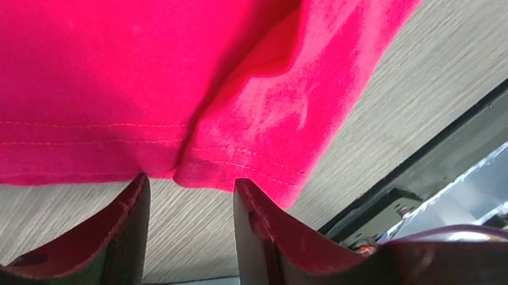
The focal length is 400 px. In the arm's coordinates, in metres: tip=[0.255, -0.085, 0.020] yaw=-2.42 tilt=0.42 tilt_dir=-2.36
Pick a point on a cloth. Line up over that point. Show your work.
Cloth: pixel (74, 35)
Going straight down, the gripper lands at: (191, 178)
Offset right in the image ≈ -0.028 m
Offset up in the image ≈ 0.068 m
Image right, in the arm's axes = (cos(yaw), sin(yaw)) = (cos(-2.42), sin(-2.42)) = (-0.751, -0.661)
Image up, in the arm's axes = (-sin(yaw), cos(yaw)) = (0.661, -0.751)
Move = offset right * image right + offset up * image up = -0.028 * (-0.751, -0.661) + 0.068 * (0.661, -0.751) = (0.066, -0.033) m
New position = tip + move = (0.255, -0.085) + (0.066, -0.033) = (0.321, -0.118) m
Length of the move = sqrt(0.066^2 + (-0.033)^2) = 0.074 m
Lined up to begin with (within 0.02 m)? 0.074 >= 0.02, so no
